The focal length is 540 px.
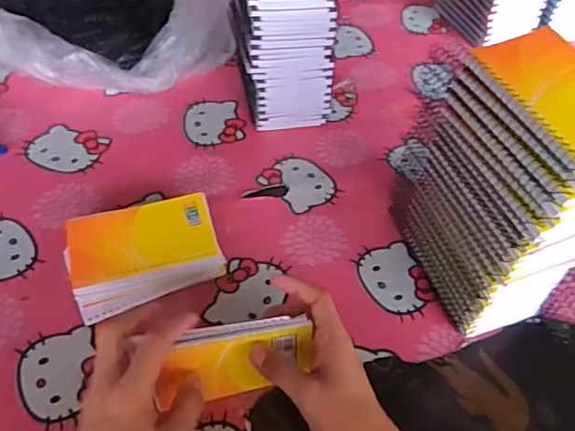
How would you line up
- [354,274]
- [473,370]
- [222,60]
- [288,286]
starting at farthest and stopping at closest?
[222,60] > [354,274] > [473,370] > [288,286]

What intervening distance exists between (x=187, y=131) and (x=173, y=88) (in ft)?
0.265

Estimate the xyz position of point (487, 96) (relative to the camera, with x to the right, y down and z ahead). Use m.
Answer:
(0.147, -0.088, 0.386)

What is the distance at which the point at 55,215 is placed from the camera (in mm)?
594

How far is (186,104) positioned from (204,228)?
0.777 feet

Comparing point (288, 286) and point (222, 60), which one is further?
point (222, 60)

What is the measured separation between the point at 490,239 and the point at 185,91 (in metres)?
0.460

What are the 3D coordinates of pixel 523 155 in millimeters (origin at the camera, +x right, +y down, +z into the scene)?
(165, -42, 367)

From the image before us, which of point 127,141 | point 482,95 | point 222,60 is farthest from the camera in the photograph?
point 222,60

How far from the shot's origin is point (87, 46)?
72.0cm

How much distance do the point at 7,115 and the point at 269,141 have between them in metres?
0.325

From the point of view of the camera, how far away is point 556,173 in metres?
0.348

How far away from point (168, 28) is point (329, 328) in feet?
1.489

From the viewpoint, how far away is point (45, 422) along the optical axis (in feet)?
1.522

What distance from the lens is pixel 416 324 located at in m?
0.527

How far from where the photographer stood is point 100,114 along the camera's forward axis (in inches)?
27.37

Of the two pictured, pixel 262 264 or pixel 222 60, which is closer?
pixel 262 264

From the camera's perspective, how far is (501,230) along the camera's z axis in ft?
1.342

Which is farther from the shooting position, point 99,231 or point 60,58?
point 60,58

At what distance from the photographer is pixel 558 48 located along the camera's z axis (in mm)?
395

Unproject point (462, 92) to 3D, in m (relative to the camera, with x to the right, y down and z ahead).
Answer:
(0.136, -0.095, 0.408)

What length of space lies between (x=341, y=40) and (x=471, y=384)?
0.527m

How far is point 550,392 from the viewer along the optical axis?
48.6 cm
